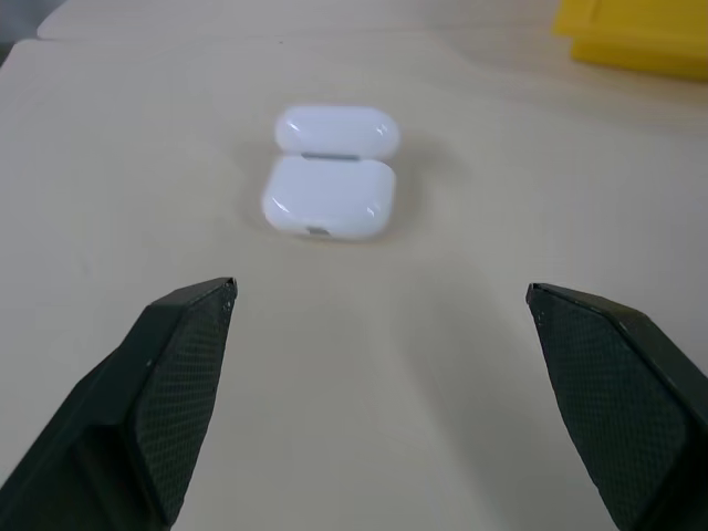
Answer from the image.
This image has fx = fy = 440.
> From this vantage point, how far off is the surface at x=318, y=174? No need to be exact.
17 centimetres
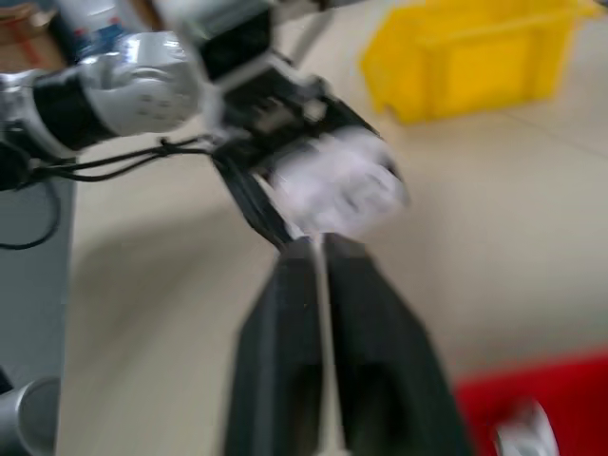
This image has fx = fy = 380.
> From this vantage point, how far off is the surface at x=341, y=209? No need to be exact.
17 centimetres
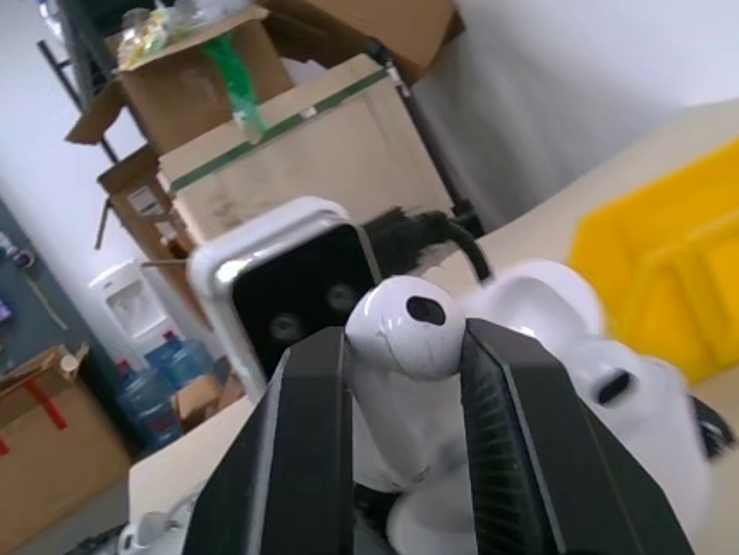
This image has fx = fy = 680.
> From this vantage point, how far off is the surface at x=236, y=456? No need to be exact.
7 centimetres
